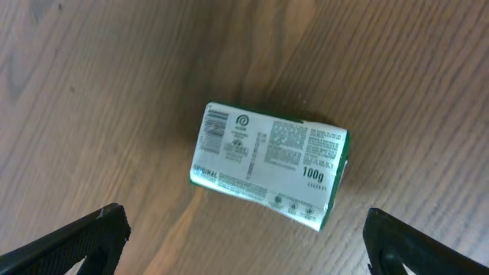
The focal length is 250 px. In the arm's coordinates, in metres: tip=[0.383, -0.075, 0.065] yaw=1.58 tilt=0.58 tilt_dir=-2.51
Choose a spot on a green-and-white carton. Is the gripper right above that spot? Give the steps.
Green-and-white carton: pixel (270, 159)
Going straight down, the gripper lands at: (272, 201)
Gap right in the picture ~ -0.001 m
Gap up in the picture ~ 0.024 m
Picture right, in the arm's axes = (cos(yaw), sin(yaw)) = (cos(1.58), sin(1.58)) = (-0.009, 1.000)
Picture up, in the arm's axes = (-sin(yaw), cos(yaw)) = (-1.000, -0.009)
Move = gap right * picture right + gap up * picture up = -0.001 * (-0.009, 1.000) + 0.024 * (-1.000, -0.009) = (-0.024, -0.001) m
New position = tip + move = (0.383, -0.075) + (-0.024, -0.001) = (0.359, -0.076) m
Length of the move = sqrt((-0.024)**2 + (-0.001)**2) = 0.024 m
Lined up (within 0.02 m)? 0.024 >= 0.02, so no
